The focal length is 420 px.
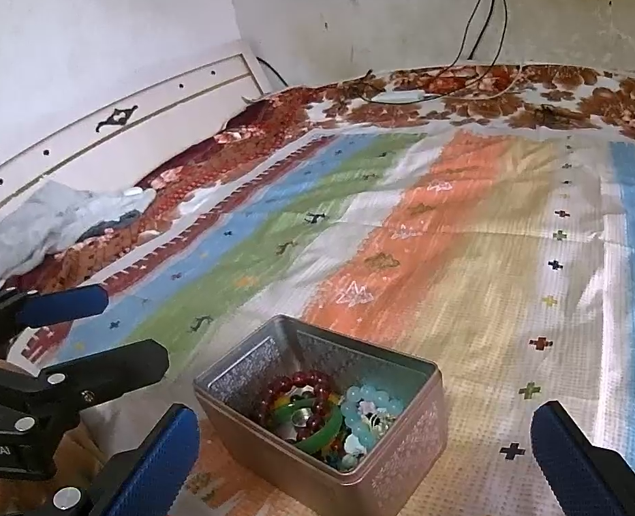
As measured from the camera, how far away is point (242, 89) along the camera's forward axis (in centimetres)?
140.8

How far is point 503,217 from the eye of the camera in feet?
1.614

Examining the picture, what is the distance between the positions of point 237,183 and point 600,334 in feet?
2.414

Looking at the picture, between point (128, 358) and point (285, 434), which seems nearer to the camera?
point (128, 358)

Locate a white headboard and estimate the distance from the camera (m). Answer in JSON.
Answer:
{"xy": [115, 123], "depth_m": 1.060}

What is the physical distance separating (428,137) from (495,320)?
562 mm

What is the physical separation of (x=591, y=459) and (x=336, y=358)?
0.767ft

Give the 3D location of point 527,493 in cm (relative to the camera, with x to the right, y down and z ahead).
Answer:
(12.1, 13.8, 19.5)

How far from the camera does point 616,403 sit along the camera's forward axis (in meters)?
0.230

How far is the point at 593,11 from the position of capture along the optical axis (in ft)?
2.615

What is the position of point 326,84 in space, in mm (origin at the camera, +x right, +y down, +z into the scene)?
(16, -581, 1325)

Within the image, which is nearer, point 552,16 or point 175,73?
point 552,16

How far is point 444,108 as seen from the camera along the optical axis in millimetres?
978

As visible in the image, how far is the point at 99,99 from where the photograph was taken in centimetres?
102.1

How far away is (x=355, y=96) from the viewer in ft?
3.928

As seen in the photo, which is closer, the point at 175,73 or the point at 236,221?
the point at 236,221

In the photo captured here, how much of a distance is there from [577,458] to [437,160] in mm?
684

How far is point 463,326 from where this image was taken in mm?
353
